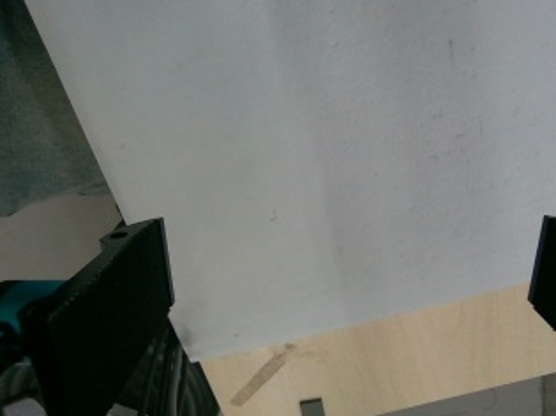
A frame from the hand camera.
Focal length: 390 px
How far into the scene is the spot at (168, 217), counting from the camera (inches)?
10.7

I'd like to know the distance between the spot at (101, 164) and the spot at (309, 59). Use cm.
15.2

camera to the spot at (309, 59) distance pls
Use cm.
23.6

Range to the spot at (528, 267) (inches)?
10.9

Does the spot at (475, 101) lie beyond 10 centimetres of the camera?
yes

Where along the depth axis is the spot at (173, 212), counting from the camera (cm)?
27.1

